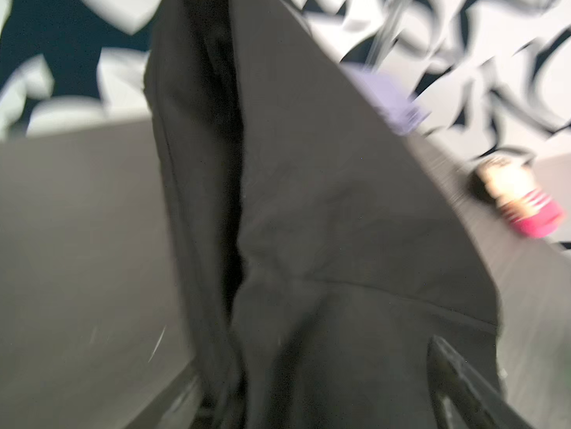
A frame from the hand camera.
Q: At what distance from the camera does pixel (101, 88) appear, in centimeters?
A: About 44.6 cm
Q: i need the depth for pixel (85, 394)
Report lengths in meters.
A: About 0.259 m
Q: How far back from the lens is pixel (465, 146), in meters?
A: About 0.617 m
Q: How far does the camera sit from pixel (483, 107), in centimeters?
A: About 55.7 cm
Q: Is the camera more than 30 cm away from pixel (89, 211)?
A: Yes
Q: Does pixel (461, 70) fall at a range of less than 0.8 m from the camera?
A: Yes
